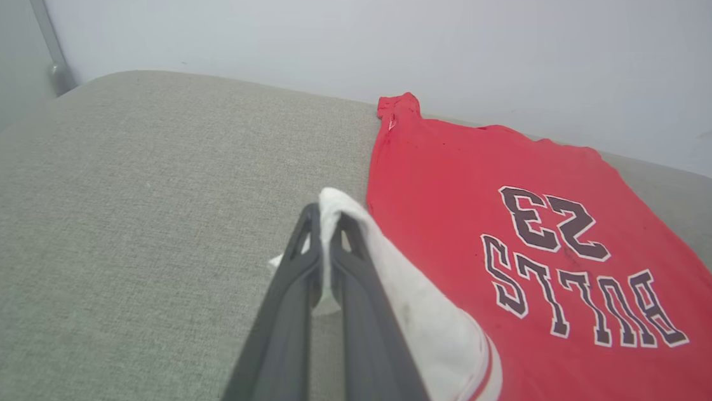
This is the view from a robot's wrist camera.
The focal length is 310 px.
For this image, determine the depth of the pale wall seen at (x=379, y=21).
54.6 cm
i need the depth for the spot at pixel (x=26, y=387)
14.2 cm
